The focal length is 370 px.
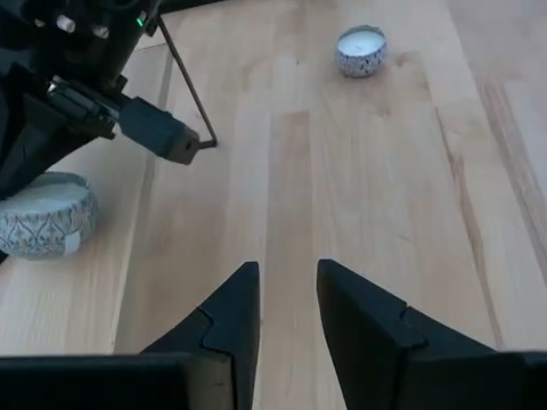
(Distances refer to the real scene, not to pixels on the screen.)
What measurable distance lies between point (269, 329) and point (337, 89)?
0.303 metres

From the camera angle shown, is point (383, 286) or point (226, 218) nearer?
point (383, 286)

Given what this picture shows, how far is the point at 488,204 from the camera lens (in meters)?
0.354

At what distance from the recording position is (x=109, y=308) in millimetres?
210

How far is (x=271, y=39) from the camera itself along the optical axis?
21.52 inches

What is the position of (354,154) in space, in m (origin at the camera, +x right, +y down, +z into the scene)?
(0.089, -0.056, 0.413)

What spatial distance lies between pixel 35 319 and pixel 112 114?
0.439 feet

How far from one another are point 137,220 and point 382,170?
26.0cm

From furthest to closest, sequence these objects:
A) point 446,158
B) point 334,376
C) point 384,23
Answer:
1. point 384,23
2. point 446,158
3. point 334,376

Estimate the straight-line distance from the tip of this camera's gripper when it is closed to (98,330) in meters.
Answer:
0.149

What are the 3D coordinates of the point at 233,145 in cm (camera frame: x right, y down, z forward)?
(-5.1, -7.4, 45.5)

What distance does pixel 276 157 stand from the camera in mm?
432

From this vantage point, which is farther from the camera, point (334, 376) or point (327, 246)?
point (327, 246)

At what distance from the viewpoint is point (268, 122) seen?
0.463 meters

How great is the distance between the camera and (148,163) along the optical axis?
0.269m

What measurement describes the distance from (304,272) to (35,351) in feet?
0.739

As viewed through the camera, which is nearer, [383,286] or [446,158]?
[383,286]

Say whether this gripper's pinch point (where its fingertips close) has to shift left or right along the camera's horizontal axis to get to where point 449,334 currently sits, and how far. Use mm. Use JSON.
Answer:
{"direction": "right", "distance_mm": 27}

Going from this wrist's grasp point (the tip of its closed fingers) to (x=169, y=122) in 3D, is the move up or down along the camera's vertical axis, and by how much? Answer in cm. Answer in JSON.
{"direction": "up", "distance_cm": 6.3}

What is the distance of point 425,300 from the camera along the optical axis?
32.0cm

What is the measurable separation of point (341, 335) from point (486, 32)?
1.686 feet

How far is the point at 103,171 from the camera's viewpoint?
0.269 metres

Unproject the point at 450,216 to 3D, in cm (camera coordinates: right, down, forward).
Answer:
(16.5, 1.1, 35.4)

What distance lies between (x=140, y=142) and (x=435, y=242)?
0.275 m

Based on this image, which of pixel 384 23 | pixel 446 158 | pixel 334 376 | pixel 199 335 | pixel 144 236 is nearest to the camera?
pixel 199 335

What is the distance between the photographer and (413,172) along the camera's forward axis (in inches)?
15.22

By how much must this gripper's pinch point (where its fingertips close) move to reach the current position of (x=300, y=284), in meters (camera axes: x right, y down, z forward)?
(0.021, 0.054, 0.238)
